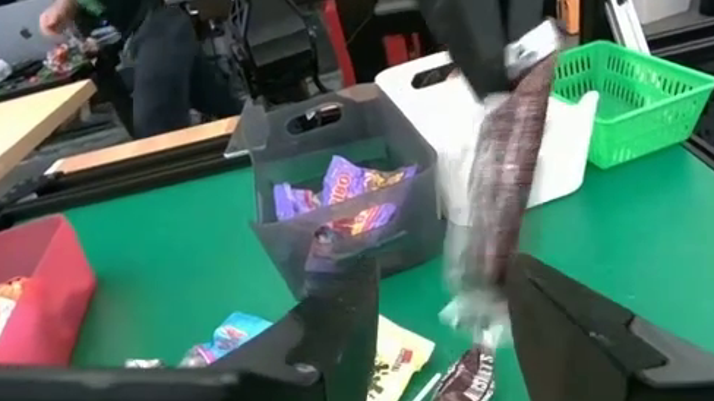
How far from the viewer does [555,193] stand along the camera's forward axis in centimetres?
37.7

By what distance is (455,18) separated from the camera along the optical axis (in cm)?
12.6

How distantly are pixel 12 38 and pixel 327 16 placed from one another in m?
1.61

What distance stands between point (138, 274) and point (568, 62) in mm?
473

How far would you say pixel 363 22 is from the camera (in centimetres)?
86.7

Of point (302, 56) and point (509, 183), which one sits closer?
point (509, 183)

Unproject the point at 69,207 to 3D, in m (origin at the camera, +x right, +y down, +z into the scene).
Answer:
(-0.342, 0.008, 0.582)

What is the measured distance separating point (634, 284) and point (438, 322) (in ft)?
0.42

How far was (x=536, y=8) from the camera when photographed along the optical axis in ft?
0.40

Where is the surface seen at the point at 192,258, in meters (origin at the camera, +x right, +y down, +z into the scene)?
(-0.149, 0.052, 0.439)

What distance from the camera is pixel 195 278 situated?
41.3cm

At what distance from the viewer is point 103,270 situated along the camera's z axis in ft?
1.50

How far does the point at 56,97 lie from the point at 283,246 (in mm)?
893

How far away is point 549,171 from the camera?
361 millimetres

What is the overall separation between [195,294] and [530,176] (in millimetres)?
338

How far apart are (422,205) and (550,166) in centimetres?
11.2

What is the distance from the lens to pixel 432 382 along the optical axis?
0.27 m

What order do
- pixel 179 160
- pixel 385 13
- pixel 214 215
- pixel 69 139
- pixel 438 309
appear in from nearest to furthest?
1. pixel 438 309
2. pixel 214 215
3. pixel 179 160
4. pixel 385 13
5. pixel 69 139

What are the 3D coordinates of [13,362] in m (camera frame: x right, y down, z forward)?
(-0.215, 0.102, 0.308)

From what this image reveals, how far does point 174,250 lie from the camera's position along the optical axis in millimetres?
457

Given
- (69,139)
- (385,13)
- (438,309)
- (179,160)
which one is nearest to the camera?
(438,309)

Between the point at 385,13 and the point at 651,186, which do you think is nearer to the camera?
the point at 651,186
